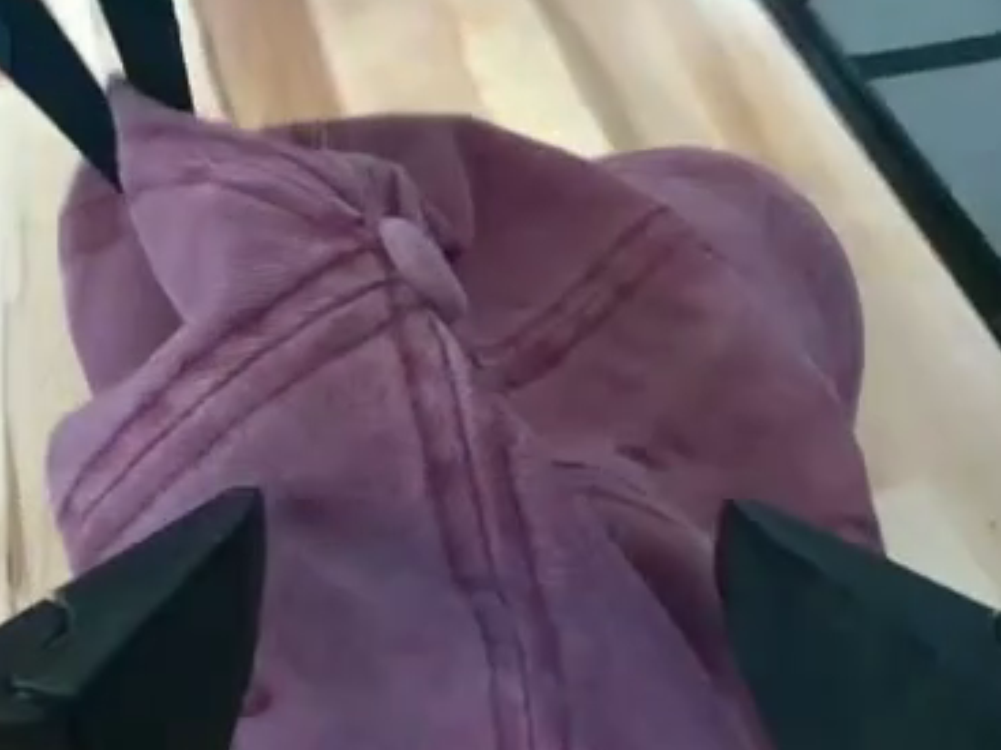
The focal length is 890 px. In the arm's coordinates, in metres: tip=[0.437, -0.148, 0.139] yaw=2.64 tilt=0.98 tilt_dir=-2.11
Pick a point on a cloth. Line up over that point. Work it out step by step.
Cloth: at (503, 710)
Going straight down, the gripper lands at: (499, 596)
Error right in the picture: about 0.001 m
Error up in the picture: about -0.013 m
Picture right, in the arm's axes = (cos(yaw), sin(yaw)) = (cos(2.64), sin(2.64)) = (-0.877, 0.481)
Picture up, in the arm's axes = (-sin(yaw), cos(yaw)) = (-0.481, -0.877)
Move = error right * picture right + error up * picture up = 0.001 * (-0.877, 0.481) + (-0.013) * (-0.481, -0.877) = (0.005, 0.012) m
New position = tip + move = (0.437, -0.148) + (0.005, 0.012) = (0.442, -0.136) m
Length of the move = sqrt(0.005^2 + 0.012^2) = 0.013 m
Already lined up (within 0.02 m)? 0.013 < 0.02, so yes
